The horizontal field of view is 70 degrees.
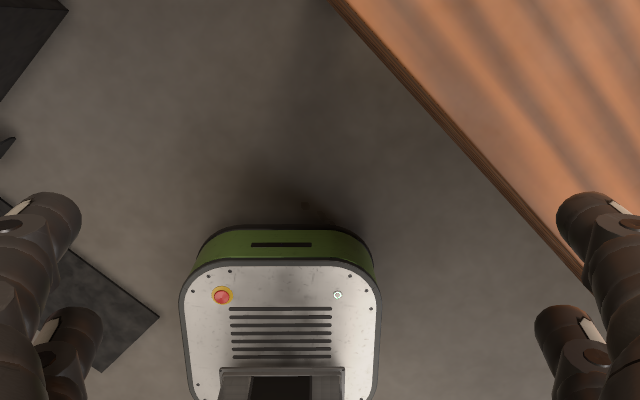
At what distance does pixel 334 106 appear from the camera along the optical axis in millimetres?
1105

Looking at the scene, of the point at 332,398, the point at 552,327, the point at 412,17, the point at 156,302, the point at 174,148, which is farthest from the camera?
the point at 156,302

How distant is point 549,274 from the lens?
1279mm

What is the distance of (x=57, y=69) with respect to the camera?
1.068 metres

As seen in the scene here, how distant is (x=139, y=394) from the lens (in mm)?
1419

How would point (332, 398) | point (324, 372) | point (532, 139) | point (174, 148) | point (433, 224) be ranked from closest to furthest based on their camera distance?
point (532, 139) → point (332, 398) → point (324, 372) → point (174, 148) → point (433, 224)

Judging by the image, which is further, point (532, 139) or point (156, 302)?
point (156, 302)

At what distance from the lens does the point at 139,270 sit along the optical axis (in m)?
1.262

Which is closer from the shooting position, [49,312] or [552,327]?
[552,327]

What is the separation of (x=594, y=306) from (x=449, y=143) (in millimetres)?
676

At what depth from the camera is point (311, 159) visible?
1.152 meters

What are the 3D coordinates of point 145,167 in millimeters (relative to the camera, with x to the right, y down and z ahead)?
(-444, -83, 1155)

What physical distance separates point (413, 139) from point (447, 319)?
1.821ft

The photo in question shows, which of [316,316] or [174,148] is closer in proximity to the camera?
[316,316]

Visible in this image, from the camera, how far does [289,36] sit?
1046 millimetres

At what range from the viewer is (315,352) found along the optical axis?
1.060 meters

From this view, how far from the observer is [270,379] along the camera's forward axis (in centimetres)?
104.9

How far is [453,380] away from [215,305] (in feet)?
2.716

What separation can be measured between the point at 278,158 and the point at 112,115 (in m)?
0.415

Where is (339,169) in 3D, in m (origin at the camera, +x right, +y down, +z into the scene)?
(0.050, -0.078, 1.162)

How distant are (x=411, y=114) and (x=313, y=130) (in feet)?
0.799

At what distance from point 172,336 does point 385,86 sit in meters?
0.933

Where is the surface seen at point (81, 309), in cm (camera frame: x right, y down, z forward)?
(-7.2, 3.3, 13.7)
